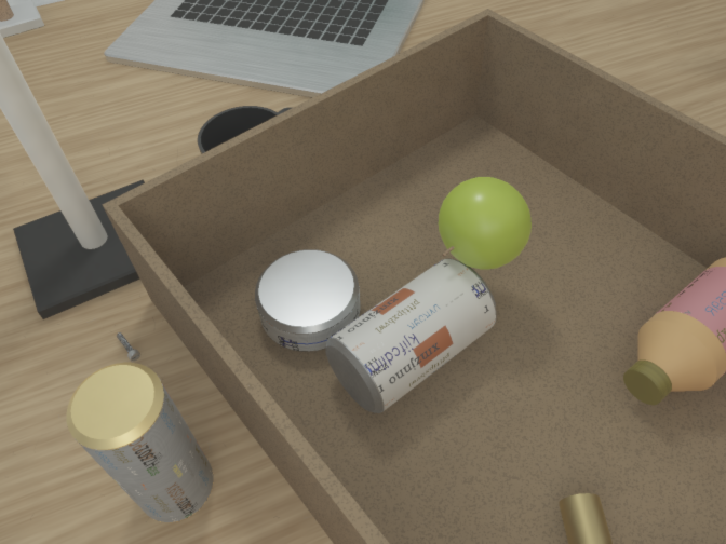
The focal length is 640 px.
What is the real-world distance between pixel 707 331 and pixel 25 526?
0.494m

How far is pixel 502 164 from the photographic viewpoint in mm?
646

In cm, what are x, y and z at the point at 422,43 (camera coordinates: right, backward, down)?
(5.5, -57.8, -20.8)

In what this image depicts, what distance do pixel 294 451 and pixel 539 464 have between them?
0.653ft

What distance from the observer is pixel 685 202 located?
0.537 m

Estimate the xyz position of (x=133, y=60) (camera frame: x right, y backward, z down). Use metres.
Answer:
(-0.278, -0.772, -0.256)

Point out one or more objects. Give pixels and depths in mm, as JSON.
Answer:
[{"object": "can", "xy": [411, 334], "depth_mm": 450}, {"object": "bottle", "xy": [704, 329], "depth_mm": 445}]

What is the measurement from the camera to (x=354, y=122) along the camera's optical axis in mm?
575

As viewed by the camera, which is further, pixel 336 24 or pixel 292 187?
pixel 336 24

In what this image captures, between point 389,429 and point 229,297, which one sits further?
point 229,297

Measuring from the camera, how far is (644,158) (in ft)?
1.794

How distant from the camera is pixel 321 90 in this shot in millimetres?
719

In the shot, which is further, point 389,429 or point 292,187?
point 292,187

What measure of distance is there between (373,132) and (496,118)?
153 millimetres

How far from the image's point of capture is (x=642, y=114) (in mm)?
526

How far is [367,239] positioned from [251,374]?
0.245 meters

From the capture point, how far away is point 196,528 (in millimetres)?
437

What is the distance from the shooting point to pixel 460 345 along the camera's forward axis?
1.557 feet
